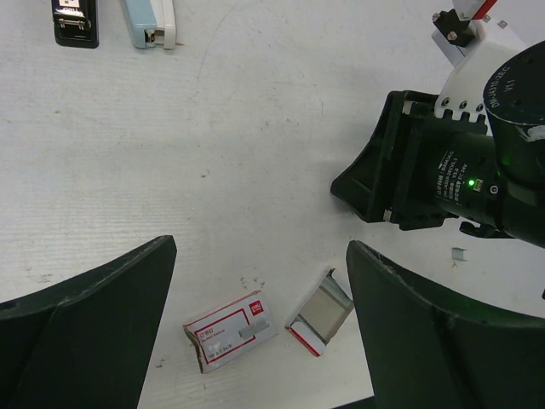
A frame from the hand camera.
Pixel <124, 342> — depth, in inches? 4.0 inches
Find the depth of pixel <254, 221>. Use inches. 11.9 inches
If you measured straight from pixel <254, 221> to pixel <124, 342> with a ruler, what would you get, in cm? 20.6 centimeters
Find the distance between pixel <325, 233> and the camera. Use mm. 326 millimeters
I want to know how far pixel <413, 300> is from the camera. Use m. 0.080 meters
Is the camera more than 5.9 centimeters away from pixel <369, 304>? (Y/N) Y
